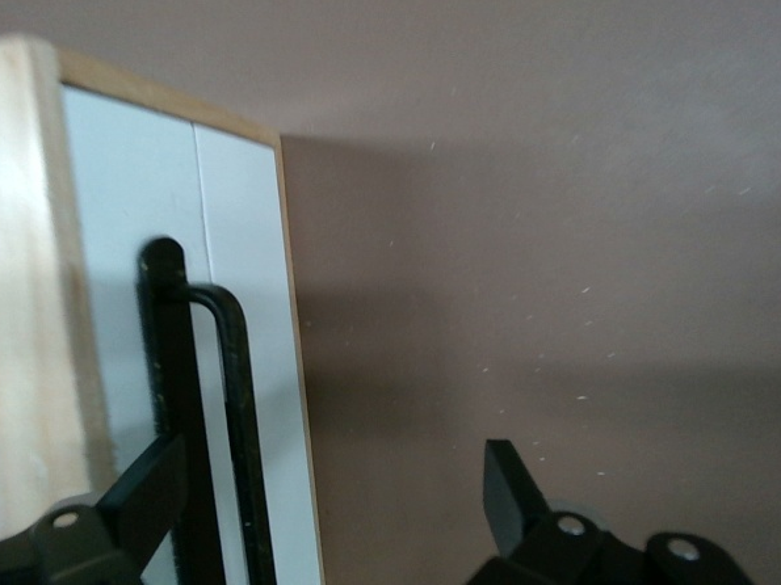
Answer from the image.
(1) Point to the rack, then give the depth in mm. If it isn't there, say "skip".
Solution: skip
(2) Where in the image can you see the handle? If it isn't there, say "skip".
Solution: (x=235, y=388)
